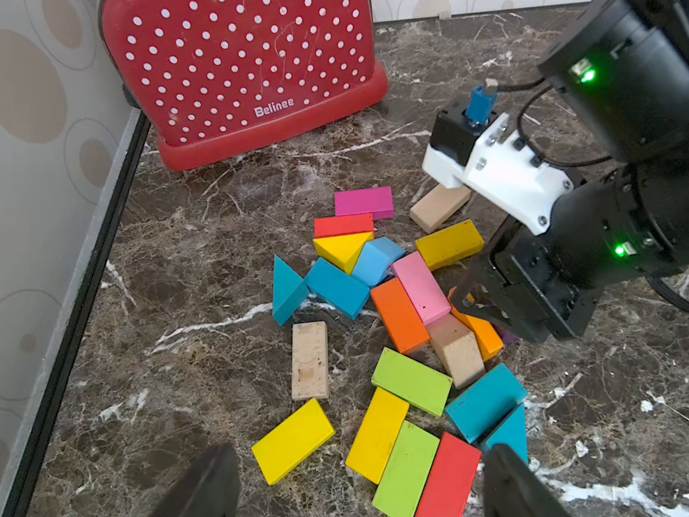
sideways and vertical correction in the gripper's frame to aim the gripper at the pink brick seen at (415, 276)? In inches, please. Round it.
2 in to the right, 4 in down.
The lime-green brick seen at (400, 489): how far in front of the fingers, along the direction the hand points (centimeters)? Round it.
11 cm.
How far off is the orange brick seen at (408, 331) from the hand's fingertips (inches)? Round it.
10 in.
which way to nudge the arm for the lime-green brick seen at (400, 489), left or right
Right.
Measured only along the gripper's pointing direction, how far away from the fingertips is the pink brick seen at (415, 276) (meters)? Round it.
0.24 m.
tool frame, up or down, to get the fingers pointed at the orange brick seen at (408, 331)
Down.
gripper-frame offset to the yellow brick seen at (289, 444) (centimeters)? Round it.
5 cm to the left, 18 cm down, 14 cm forward.
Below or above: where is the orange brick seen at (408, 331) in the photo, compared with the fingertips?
Above.
